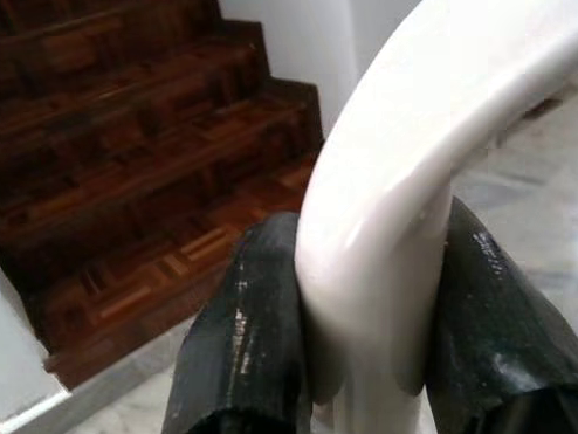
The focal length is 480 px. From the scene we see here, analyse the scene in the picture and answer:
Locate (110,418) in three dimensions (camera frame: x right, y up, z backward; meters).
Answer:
(-0.385, -0.436, -1.028)

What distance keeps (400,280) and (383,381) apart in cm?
2.2

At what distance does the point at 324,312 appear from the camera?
63 millimetres

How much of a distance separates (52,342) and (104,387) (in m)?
0.148

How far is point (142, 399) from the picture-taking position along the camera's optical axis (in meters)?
1.053

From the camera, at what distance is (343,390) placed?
7.1 cm

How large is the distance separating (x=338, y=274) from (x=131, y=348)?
1.079 metres

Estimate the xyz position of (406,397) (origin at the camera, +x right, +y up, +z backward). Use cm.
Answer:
(2.0, -3.0, -7.9)

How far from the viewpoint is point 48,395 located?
98.0 cm

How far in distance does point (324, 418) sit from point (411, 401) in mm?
17

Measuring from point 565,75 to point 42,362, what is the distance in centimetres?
107.0

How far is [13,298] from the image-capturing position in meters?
0.951

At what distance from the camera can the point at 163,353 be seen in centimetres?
109.5

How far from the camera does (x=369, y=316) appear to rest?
2.42 inches

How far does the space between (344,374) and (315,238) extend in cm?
2.2

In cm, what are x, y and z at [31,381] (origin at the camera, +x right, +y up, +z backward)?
(-51.1, -32.7, -94.9)

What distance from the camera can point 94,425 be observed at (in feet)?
3.354

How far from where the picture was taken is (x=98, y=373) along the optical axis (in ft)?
3.336
